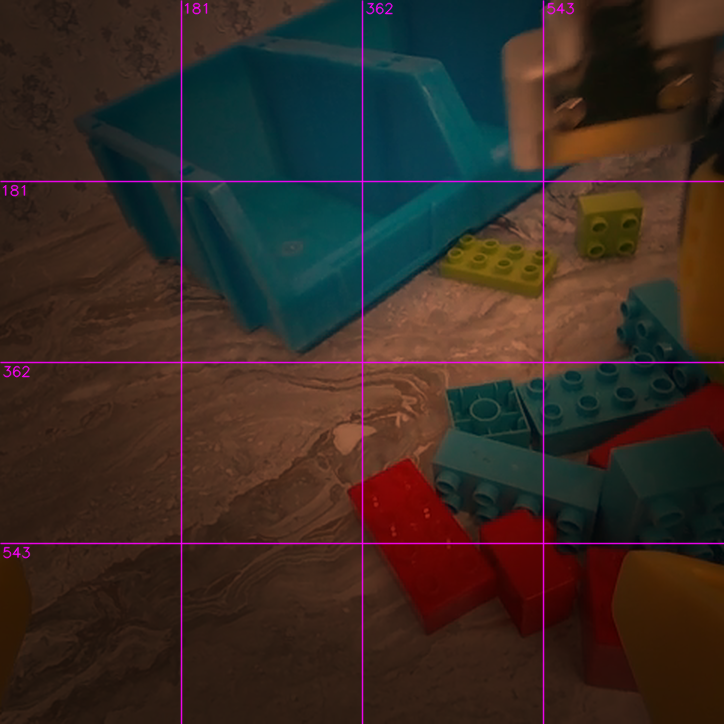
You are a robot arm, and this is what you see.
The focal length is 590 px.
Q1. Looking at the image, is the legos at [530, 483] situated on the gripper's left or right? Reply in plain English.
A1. Relative to the gripper, the legos at [530, 483] is on the right.

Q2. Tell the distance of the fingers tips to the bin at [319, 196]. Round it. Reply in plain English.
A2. The straight-line distance between the gripper tips and the bin at [319, 196] is 42cm.

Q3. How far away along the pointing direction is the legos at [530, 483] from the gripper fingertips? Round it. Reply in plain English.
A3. In the pointing direction, the distance still to close between the jaws and the legos at [530, 483] is 12cm.

